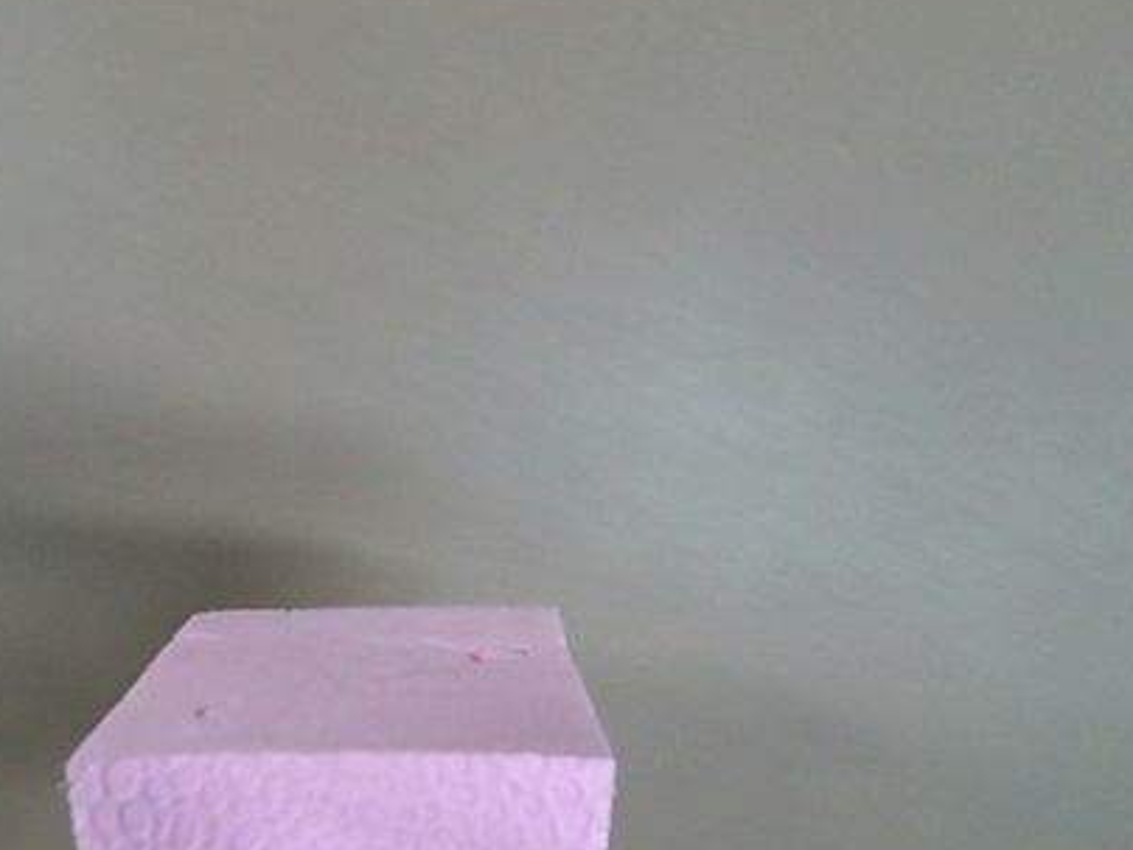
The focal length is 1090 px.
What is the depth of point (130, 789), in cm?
11.7
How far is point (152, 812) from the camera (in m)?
0.118
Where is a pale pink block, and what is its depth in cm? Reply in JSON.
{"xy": [337, 806], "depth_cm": 11.7}
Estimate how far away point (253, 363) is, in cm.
28.5
